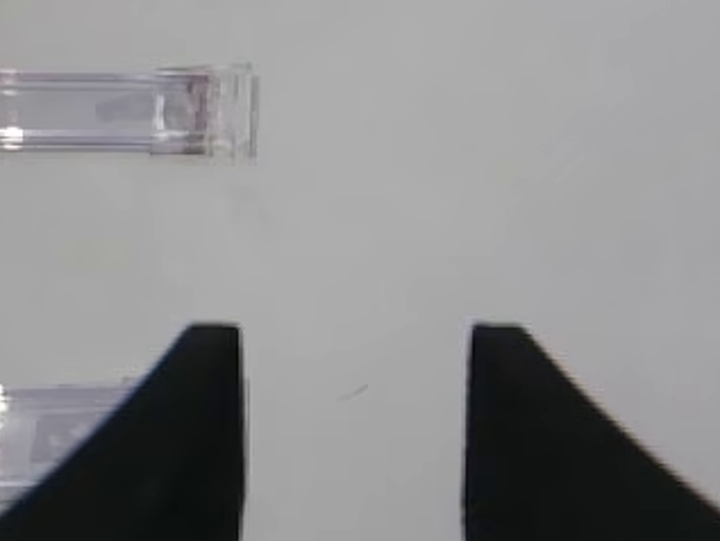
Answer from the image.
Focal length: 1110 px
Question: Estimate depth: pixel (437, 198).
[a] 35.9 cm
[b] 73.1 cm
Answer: [a] 35.9 cm

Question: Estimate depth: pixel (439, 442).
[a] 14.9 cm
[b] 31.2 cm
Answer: [b] 31.2 cm

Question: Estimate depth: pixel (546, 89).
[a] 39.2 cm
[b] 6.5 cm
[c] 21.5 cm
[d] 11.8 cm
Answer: [a] 39.2 cm

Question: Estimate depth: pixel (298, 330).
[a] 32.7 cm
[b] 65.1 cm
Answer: [a] 32.7 cm

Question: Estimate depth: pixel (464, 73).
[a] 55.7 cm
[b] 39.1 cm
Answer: [b] 39.1 cm

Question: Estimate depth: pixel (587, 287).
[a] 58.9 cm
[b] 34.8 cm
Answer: [b] 34.8 cm

